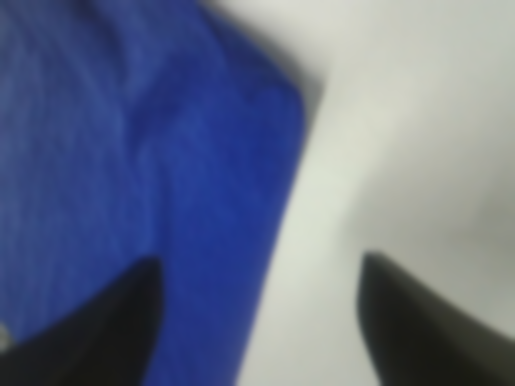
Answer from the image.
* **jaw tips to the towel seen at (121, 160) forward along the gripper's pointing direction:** 6 inches
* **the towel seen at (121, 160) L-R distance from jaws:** left by 3 inches
